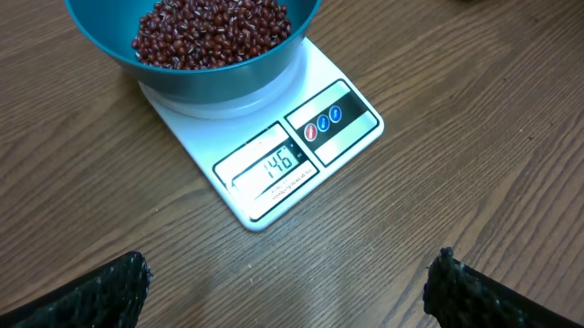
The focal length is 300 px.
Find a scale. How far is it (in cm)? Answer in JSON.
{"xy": [268, 141], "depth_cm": 24.2}
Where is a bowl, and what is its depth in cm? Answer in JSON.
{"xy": [106, 18], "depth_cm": 20.8}
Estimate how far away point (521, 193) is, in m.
0.264
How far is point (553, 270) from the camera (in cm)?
24.2
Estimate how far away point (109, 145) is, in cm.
25.3
